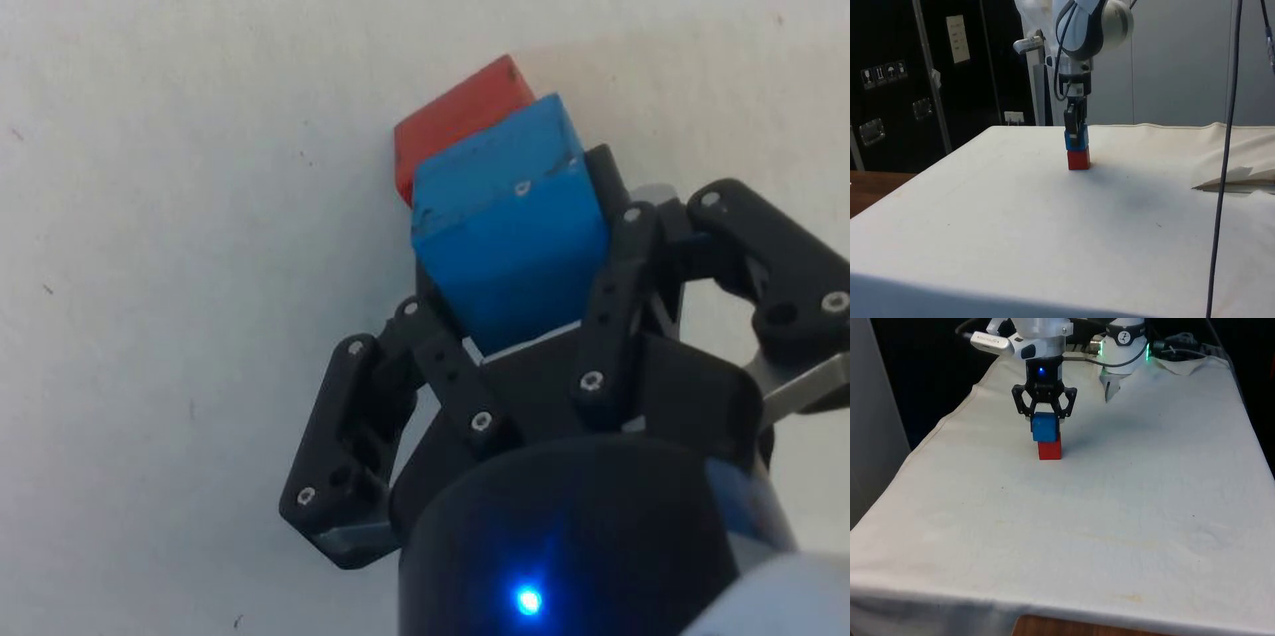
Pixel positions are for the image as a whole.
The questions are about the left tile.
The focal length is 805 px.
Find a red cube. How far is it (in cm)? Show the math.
Pixel: (459, 118)
Edge pixels: (394, 173), (518, 69)
Apparent size = √((518 - 394)² + (173 - 69)²) = 162 px
True size ≈ 5.4 cm
Distance = focal length · true size / apparent size = 805 · 5.4 / 162 = 26.8 cm
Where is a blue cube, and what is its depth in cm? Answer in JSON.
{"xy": [511, 225], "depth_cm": 19.9}
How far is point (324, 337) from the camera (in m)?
0.362
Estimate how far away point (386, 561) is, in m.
0.459
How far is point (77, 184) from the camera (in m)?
0.314
